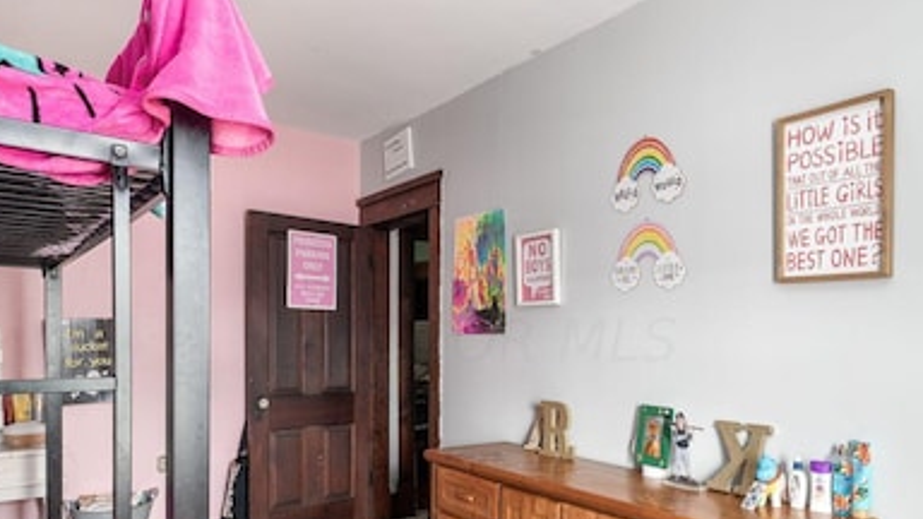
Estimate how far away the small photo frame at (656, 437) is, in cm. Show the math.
Edge pixels: (656, 405), (651, 468)
Physical size: about 23.1 cm
Size in pixels = sqrt((656 - 651)^2 + (468 - 405)^2) = 63 px
Focal length: about 680 px
Depth = focal length * physical size / size in pixels = 680 * 23.1 / 63 = 249.3 cm
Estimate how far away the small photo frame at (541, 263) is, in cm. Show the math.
Edge pixels: (538, 231), (538, 307)
Physical size: about 34.1 cm
Size in pixels = 307 - 231 = 76 px
Depth = focal length * physical size / size in pixels = 680 * 34.1 / 76 = 305.1 cm
